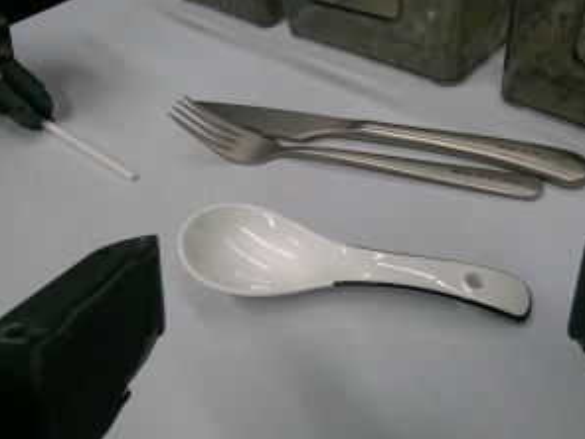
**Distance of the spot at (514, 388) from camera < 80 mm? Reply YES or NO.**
NO

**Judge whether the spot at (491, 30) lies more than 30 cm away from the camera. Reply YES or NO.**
NO

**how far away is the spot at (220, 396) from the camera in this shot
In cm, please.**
15.4 cm

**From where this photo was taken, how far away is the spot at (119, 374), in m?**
0.072 m

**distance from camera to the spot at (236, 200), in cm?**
21.9 cm

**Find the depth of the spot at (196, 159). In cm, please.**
25.1 cm

